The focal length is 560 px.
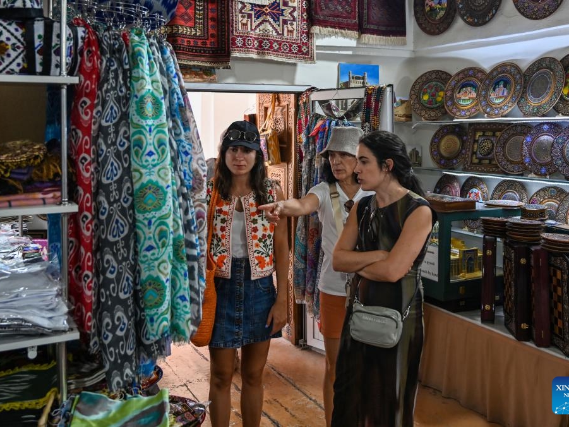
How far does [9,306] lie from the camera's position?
1.43 m

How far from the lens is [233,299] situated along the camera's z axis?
2331 mm

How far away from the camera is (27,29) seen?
4.66 feet

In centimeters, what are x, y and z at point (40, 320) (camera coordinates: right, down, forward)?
(-63, 28, 143)

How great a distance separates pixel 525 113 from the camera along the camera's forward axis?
14.3ft

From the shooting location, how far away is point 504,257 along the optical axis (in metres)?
2.98

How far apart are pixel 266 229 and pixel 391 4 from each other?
3.00m

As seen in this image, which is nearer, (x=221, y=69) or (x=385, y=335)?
(x=385, y=335)

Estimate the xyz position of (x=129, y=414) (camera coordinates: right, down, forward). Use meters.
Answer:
(-0.38, 0.50, 1.38)

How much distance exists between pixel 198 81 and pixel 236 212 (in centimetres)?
164

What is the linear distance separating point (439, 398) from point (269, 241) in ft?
5.42

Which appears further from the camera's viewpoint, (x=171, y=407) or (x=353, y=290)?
(x=353, y=290)

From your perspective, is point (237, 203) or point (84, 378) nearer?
point (84, 378)

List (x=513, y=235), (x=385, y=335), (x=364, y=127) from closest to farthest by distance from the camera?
1. (x=385, y=335)
2. (x=513, y=235)
3. (x=364, y=127)

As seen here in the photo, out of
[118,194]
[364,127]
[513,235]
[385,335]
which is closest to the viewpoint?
[118,194]

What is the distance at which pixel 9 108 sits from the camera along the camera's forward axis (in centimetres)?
181

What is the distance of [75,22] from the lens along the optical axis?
156 cm

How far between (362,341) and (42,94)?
1.42 m

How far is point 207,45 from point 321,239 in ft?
5.07

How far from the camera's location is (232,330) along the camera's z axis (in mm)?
2314

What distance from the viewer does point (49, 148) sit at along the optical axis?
156 cm

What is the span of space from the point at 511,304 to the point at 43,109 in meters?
2.37

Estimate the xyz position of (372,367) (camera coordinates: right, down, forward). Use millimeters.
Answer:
(337, 585, 2124)
